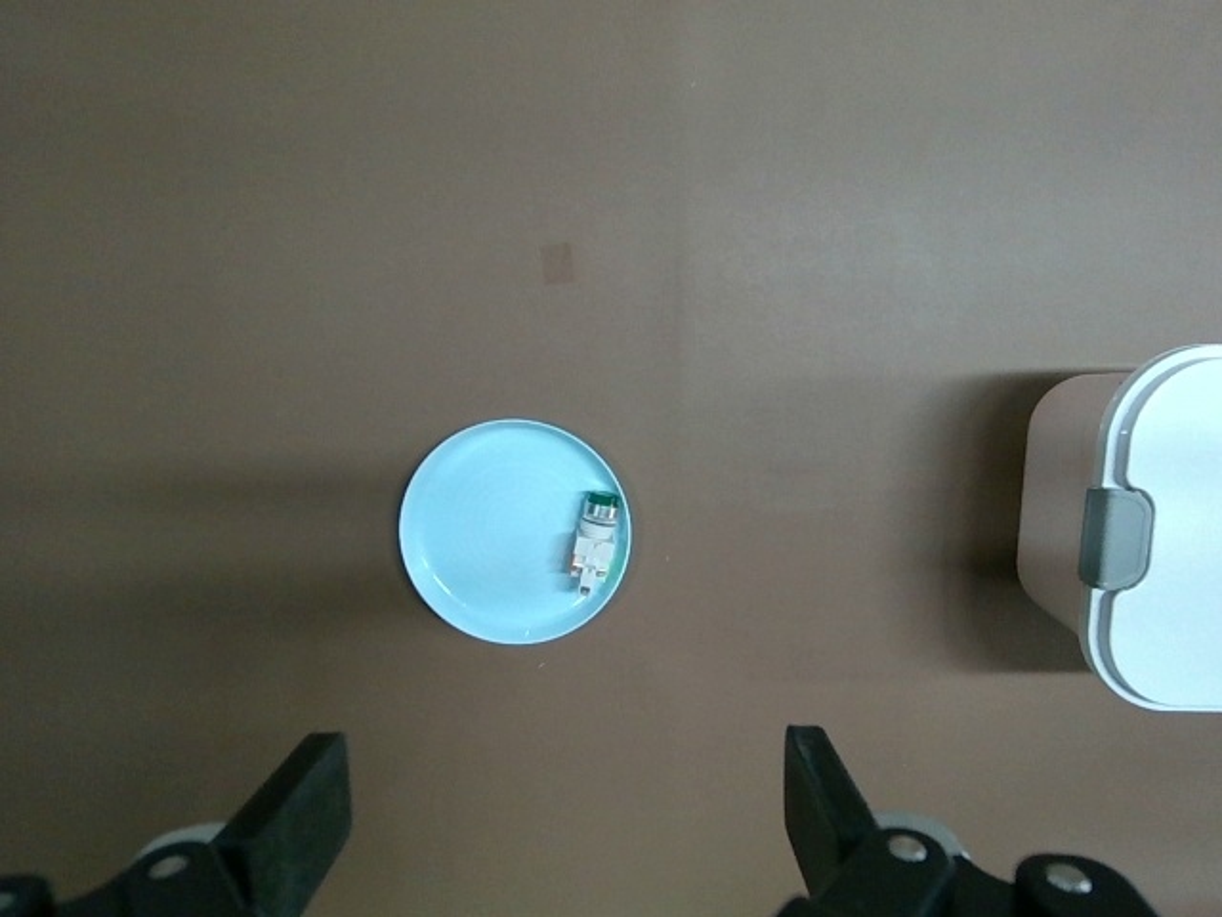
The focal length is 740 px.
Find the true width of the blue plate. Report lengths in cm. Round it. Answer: 19 centimetres.
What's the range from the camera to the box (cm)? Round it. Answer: 46 centimetres.
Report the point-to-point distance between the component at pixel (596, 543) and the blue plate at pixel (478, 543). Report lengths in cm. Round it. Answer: 10 centimetres.
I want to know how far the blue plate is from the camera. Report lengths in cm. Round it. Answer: 60 centimetres.
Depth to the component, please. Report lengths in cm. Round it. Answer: 57 centimetres.
